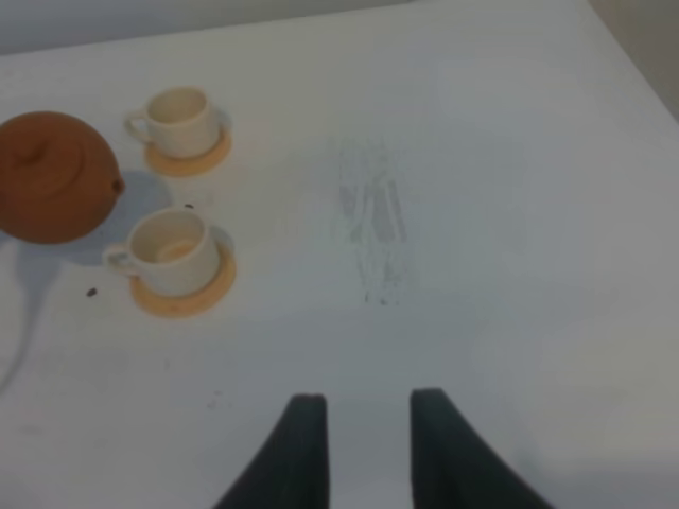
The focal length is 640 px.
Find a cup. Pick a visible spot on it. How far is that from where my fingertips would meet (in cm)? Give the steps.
Where the fingertips would meet: pixel (362, 422), depth ≈ 12.0 cm
Cup: pixel (180, 117), depth ≈ 52.1 cm
Forward = object depth - fingertip depth = 52.1 - 12.0 = 40.1 cm
Right of the fingertips ≈ -13.1 cm
Down from the fingertips ≈ -14.6 cm
Straight-line distance = √(forward² + right² + down²) = √(40.1² + (-13.1)² + (-14.6)²) = 44.6 cm
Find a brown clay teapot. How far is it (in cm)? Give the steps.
Location: (62, 185)
Edge pixels: (62, 113), (62, 242)
Span in pixels = 242 - 113 = 129 px
True span ≈ 7.4 cm
Distance from the camera = focal length · true span / span in pixels = 640 · 7.4 / 129 = 36.7 cm
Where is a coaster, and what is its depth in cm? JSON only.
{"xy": [196, 302], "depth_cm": 42.2}
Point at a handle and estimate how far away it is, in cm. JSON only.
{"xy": [138, 116], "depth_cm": 50.8}
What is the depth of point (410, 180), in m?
0.49
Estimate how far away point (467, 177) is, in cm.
48.6
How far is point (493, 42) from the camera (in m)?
0.60
